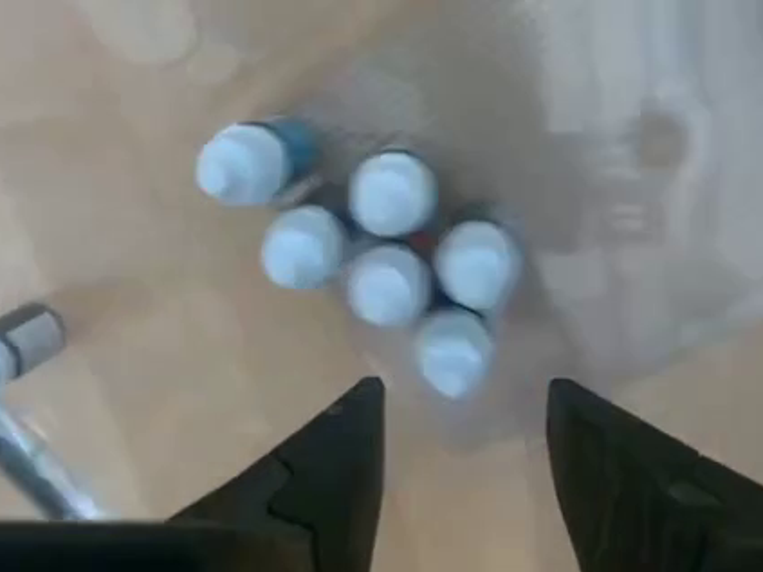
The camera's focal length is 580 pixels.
- sideways offset of the white cap at (392, 183) from fingertips: Left 1.4 cm.
- the white cap at (392, 183) up/down from approach axis (gripper frame): Up 3.9 cm.
- forward gripper travel left to the white cap at (392, 183): 3.1 cm.
- sideways and up-down fingertip shift to the small bottle at (258, 154): Left 4.3 cm, up 4.5 cm.
- the small bottle at (258, 154) along-axis offset from the fingertips: 3.5 cm.
